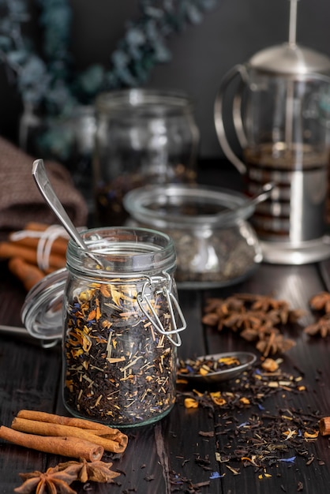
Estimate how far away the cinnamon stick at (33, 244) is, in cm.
98.4
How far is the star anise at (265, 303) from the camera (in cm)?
90.8
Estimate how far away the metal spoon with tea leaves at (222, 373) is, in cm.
79.4
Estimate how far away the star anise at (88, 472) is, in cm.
66.9
